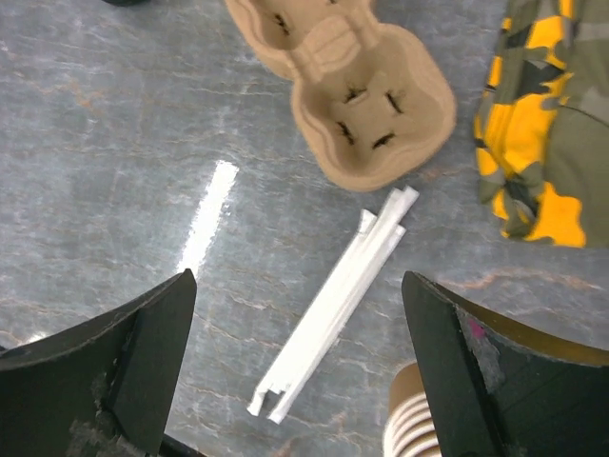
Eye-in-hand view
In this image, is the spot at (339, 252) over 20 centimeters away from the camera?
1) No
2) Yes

2

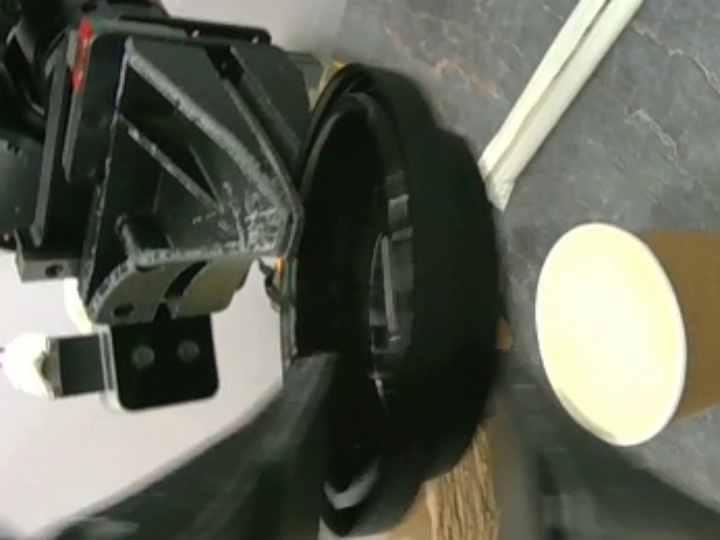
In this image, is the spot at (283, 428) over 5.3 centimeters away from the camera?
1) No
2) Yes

2

